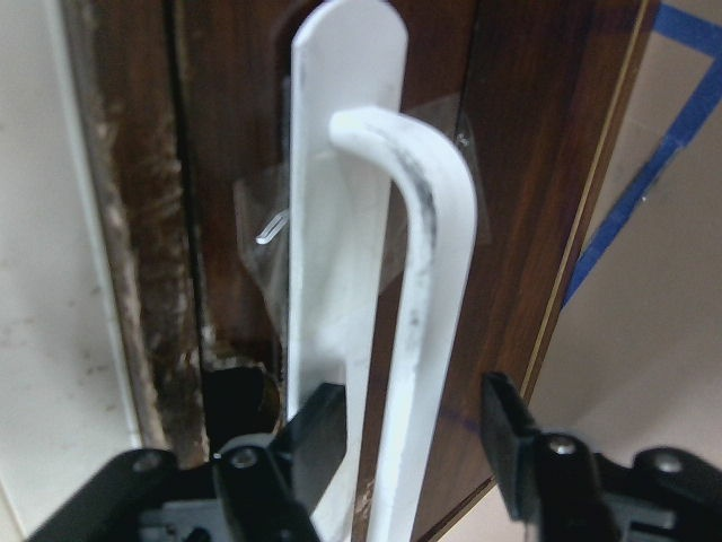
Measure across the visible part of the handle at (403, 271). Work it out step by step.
True size ≈ 4.0 cm
Edges: (290, 270), (466, 272)
Size in pixels = √((466 − 290)² + (272 − 270)²) = 176 px
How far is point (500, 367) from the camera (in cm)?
25.0
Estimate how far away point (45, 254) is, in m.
0.090
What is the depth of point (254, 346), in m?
0.126
